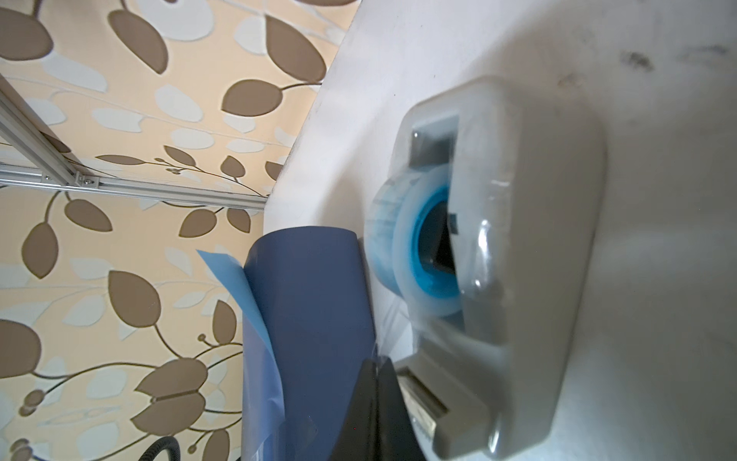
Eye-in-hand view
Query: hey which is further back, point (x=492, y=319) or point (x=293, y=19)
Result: Point (x=293, y=19) is deeper.
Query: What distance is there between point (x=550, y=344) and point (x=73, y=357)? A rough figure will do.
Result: Looks like 35 inches.
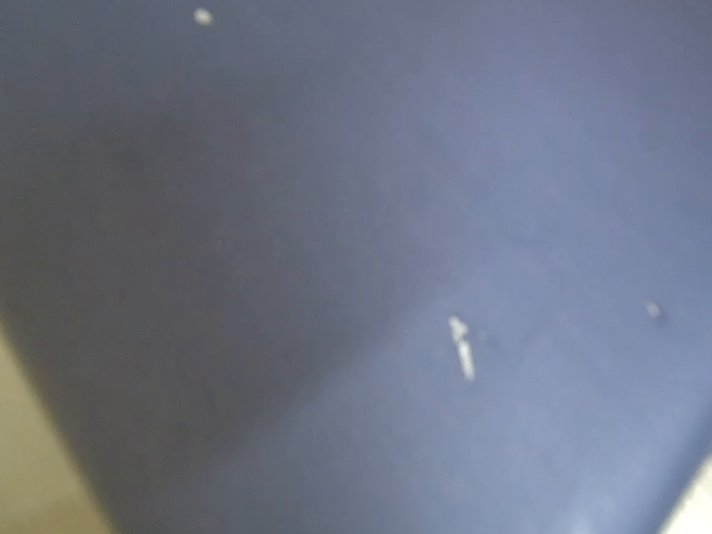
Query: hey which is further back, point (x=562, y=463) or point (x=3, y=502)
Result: Point (x=3, y=502) is deeper.
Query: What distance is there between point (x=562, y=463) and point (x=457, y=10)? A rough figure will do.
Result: Looks like 2 inches.
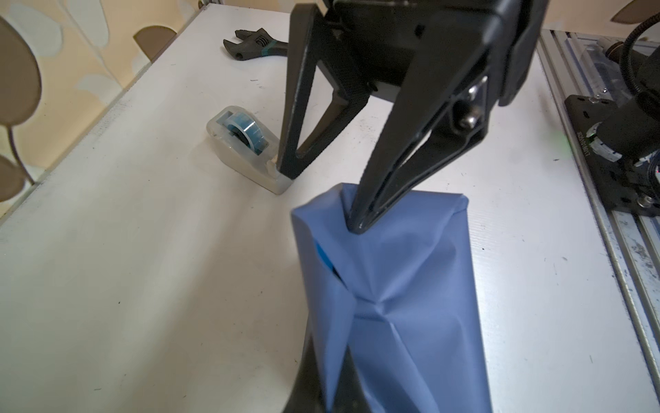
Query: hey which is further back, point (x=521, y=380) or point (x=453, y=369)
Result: Point (x=521, y=380) is deeper.
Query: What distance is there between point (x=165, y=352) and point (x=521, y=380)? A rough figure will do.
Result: Looks like 13 inches.
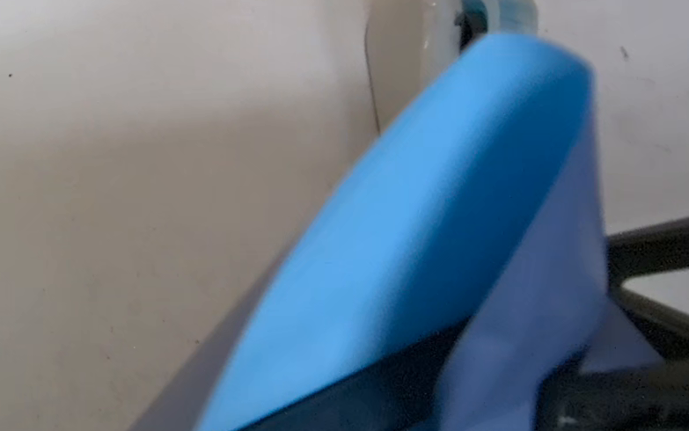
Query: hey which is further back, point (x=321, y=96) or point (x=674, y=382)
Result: Point (x=321, y=96) is deeper.
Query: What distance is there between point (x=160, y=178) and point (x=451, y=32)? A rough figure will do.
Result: Looks like 6 inches.
